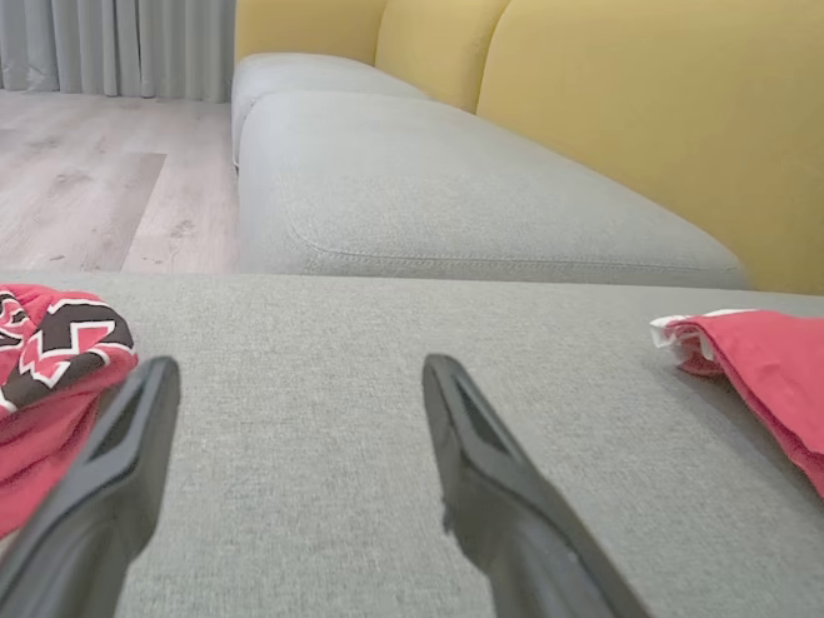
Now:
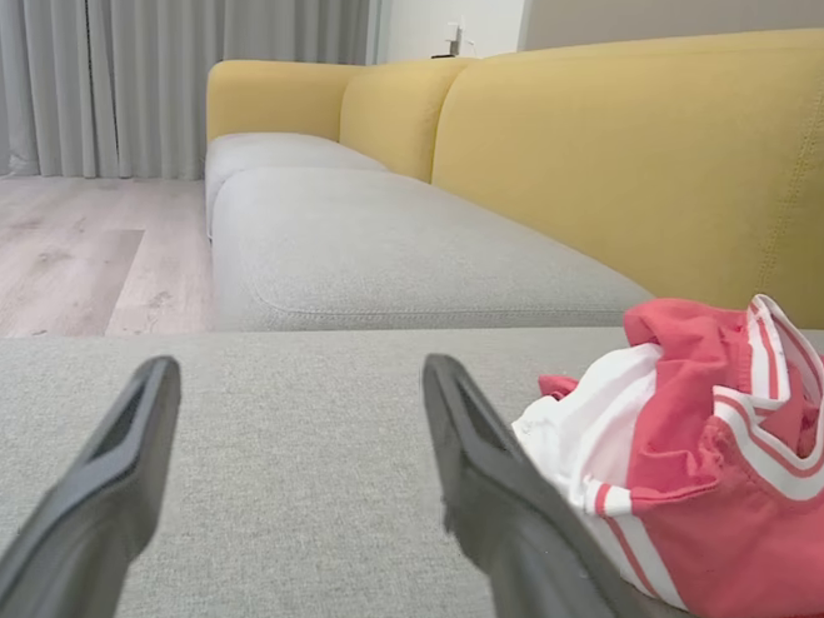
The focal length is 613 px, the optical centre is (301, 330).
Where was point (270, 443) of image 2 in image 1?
[326, 421]
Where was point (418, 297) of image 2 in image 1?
[474, 241]
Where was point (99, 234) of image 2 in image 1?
[119, 156]
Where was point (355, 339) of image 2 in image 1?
[415, 291]
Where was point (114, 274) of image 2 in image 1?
[135, 199]
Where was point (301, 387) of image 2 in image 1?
[358, 348]
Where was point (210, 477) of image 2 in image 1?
[255, 463]
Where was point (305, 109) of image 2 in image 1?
[341, 29]
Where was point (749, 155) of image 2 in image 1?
out of view
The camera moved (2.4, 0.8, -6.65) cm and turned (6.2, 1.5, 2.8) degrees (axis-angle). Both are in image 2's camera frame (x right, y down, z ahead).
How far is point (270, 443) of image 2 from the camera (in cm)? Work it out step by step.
In image 1: (326, 421)
Lens distortion: small
Corrected for the turn = (326, 421) rotated by (-6.2, -1.5, -2.8) degrees = (316, 489)
Parallax in x = 316 - 270 = 46 px
Pixels from centre = 316 - 301 = 15 px
Depth = (focal length * move right - pixels from centre * move ahead) / parallax = (613 * 2.4 - 15 * (-6.65)) / 46 = (1471.2 - (-99.75)) / 46 = 1570.95 / 46 = 34.2 cm
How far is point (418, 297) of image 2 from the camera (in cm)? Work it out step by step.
In image 1: (474, 241)
Lens distortion: small
Corrected for the turn = (474, 241) rotated by (-6.2, -1.5, -2.8) degrees = (452, 301)
Parallax in x = 452 - 418 = 34 px
Pixels from centre = 452 - 301 = 151 px
Depth = (focal length * move right - pixels from centre * move ahead) / parallax = (613 * 2.4 - 151 * (-6.65)) / 34 = (1471.2 - (-1004.15)) / 34 = 2475.35 / 34 = 72.8 cm
